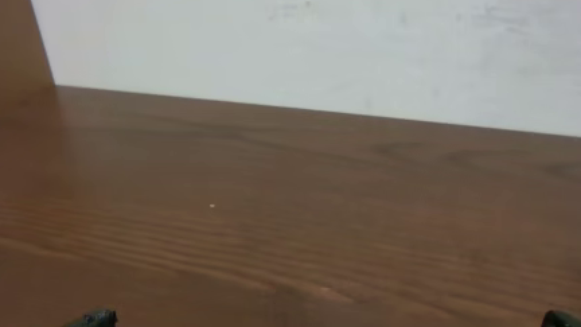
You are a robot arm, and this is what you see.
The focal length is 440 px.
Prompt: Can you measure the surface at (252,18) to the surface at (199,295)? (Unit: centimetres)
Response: about 39.0 cm

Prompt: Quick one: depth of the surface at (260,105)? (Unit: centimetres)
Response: about 64.0 cm

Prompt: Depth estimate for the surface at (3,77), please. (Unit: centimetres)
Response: about 62.4 cm

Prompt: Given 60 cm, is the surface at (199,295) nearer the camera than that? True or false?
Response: true

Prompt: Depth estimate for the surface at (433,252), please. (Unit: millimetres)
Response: about 361 mm

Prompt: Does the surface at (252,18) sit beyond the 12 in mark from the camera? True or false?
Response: true

